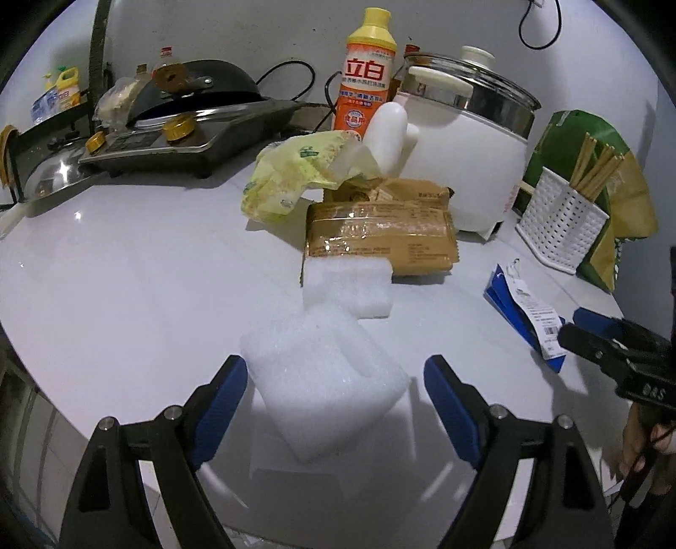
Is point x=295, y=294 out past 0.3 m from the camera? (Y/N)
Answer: N
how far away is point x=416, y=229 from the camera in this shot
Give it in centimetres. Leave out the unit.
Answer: 18.7
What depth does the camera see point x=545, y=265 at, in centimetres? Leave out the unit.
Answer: 26.7
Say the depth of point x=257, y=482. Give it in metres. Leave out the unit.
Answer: 0.092
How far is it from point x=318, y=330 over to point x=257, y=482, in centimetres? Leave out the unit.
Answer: 8.3
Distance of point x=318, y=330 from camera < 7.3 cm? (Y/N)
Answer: N
